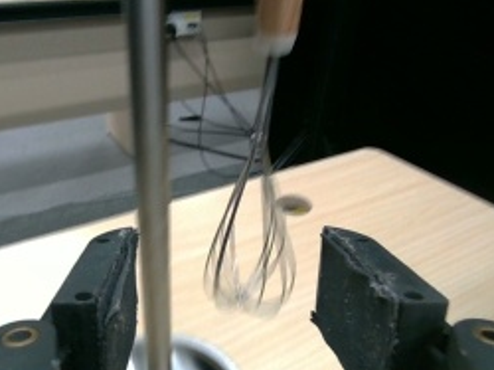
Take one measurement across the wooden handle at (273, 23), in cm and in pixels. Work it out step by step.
True size ~ 1.5 cm
Edge pixels: (257, 23), (299, 23)
Size in pixels = 299 - 257 = 42 px
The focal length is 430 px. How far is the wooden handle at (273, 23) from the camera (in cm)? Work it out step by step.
Depth = focal length * true size / size in pixels = 430 * 1.5 / 42 = 15.4 cm
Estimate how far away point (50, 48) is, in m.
1.506
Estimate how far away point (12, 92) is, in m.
1.525
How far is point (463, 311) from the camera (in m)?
0.439
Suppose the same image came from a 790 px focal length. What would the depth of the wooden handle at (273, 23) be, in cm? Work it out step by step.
Depth = focal length * true size / size in pixels = 790 * 1.5 / 42 = 28.2 cm
